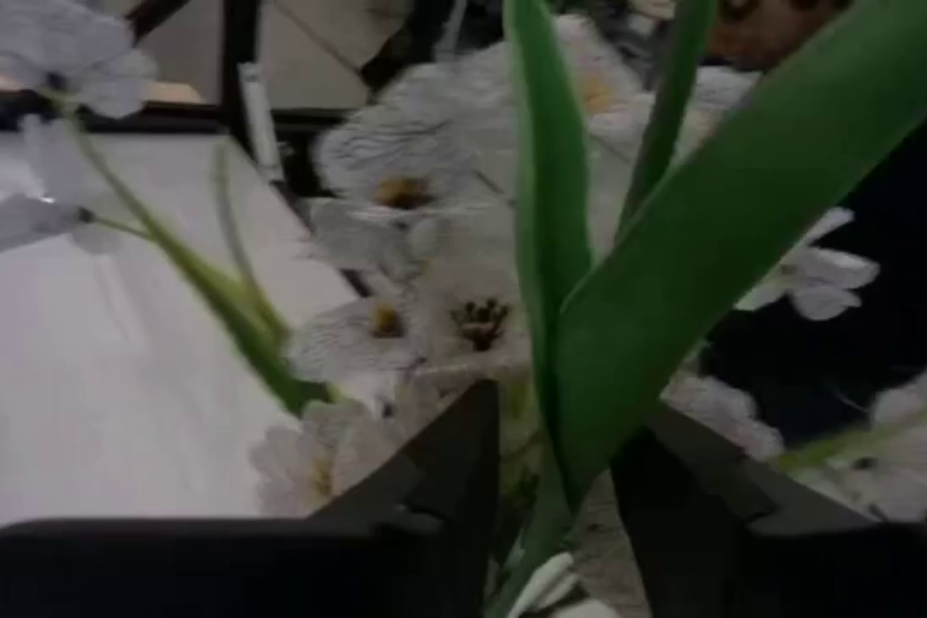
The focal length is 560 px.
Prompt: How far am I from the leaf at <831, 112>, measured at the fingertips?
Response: about 0.067 meters

